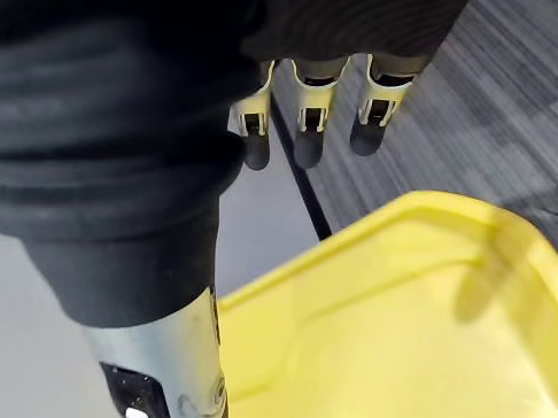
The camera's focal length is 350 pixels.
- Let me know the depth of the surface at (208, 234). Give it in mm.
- 62 mm
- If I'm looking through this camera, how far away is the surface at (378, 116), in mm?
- 171 mm
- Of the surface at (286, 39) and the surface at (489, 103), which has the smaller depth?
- the surface at (286, 39)
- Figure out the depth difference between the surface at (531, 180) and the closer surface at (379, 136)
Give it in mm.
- 353 mm
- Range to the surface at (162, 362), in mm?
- 61 mm
